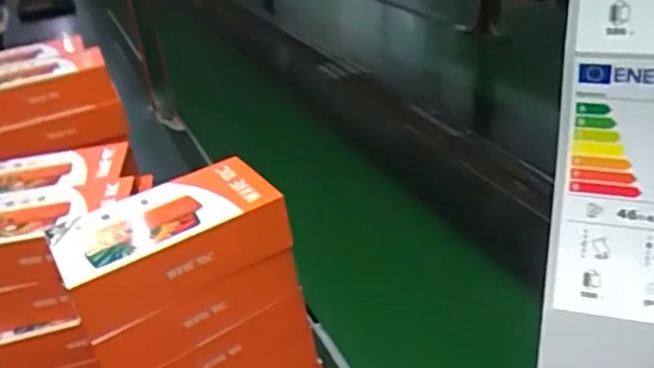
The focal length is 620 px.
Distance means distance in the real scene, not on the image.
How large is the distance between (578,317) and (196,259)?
1.090 ft

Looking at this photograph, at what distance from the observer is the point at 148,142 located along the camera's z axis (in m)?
1.341

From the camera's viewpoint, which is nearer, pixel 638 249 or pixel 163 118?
pixel 638 249

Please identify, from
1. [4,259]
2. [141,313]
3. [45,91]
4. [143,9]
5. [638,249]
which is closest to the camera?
[638,249]

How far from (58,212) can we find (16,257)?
6.0 centimetres

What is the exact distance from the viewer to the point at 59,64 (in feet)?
2.811

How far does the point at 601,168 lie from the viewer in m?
0.224

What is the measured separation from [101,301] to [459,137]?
87.5 centimetres

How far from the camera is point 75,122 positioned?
855 millimetres

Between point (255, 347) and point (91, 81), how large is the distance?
0.483 m

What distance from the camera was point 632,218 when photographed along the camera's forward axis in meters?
0.225

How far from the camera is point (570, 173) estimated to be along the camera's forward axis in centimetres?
22.9

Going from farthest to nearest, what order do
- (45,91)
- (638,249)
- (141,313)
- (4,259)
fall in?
1. (45,91)
2. (4,259)
3. (141,313)
4. (638,249)

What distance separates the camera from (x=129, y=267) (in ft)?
1.589

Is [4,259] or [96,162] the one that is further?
[96,162]

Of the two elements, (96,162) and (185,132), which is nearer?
(96,162)

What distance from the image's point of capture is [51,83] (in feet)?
2.788

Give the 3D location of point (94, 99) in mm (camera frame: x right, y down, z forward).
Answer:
(-323, -117, 856)

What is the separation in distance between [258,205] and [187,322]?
0.116 m

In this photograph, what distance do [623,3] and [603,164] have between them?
2.20 inches

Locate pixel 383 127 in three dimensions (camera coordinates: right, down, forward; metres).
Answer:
(0.122, -0.122, 1.329)

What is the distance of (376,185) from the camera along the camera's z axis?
1468mm

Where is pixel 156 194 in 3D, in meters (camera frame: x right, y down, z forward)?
(-0.151, 0.009, 0.544)
